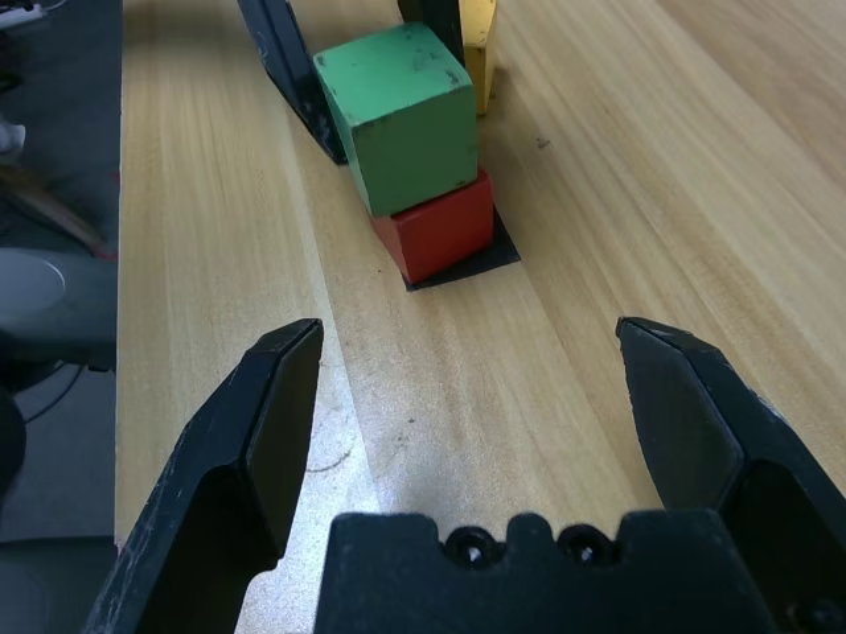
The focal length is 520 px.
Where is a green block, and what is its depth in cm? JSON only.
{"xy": [401, 95], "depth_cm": 15.2}
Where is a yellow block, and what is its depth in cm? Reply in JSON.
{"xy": [480, 53], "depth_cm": 23.1}
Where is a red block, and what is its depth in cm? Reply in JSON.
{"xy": [444, 230], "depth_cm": 19.6}
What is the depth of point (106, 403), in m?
1.04
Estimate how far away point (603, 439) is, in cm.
17.4
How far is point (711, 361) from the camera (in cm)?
9.4
